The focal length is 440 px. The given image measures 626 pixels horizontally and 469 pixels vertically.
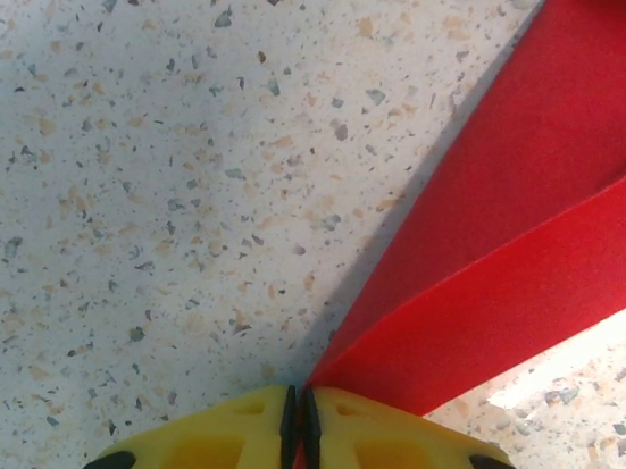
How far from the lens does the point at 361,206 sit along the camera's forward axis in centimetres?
9.0

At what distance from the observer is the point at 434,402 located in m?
0.086

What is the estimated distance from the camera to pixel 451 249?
79mm

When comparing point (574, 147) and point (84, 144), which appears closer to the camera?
point (574, 147)

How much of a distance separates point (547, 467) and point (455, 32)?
8.7cm

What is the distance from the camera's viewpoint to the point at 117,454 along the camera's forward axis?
0.061m

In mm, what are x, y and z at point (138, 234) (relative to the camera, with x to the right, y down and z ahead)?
(-39, 0, 97)

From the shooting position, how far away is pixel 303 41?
0.300 ft

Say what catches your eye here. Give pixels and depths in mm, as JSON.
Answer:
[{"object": "red sheet", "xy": [500, 257], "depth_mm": 77}]

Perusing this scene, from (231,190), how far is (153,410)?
52mm

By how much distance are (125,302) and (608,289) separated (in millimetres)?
96

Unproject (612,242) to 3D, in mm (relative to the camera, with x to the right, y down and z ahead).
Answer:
(51, 1, 76)

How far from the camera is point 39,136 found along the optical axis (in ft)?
0.325

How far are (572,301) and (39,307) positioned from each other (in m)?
0.112

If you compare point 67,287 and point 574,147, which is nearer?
point 574,147

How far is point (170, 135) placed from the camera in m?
0.095

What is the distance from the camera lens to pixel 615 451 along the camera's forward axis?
0.085 meters
